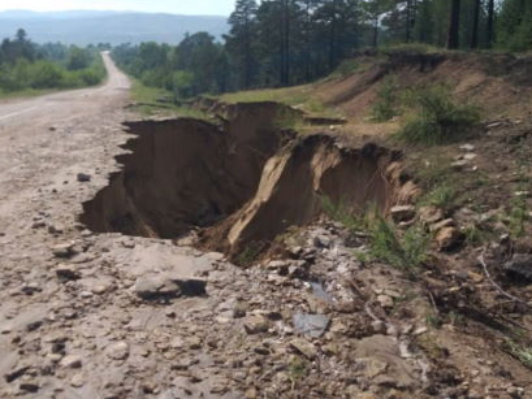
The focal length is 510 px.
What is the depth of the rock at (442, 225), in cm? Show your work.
Opposite edges: (429, 229), (453, 220)
Physical span: about 28.2 cm
Apparent span = sqrt((453 - 429)^2 + (229 - 220)^2) = 26 px
Distance = focal length * physical span / apparent span = 510 * 28.2 / 26 = 553.2 cm
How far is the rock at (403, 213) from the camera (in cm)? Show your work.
Opposite edges: (389, 214), (415, 210)
Physical span: about 32.6 cm
Apparent span = sqrt((415 - 389)^2 + (214 - 210)^2) = 26 px
Distance = focal length * physical span / apparent span = 510 * 32.6 / 26 = 639.5 cm
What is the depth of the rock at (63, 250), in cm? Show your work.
Opposite edges: (52, 253), (77, 248)
Physical span: about 27.9 cm
Apparent span = sqrt((77 - 52)^2 + (253 - 248)^2) = 25 px
Distance = focal length * physical span / apparent span = 510 * 27.9 / 25 = 569.2 cm
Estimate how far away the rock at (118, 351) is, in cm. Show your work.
Opposite edges: (105, 350), (129, 350)
Physical span: about 18.1 cm
Apparent span = 129 - 105 = 24 px
Distance = focal length * physical span / apparent span = 510 * 18.1 / 24 = 384.6 cm
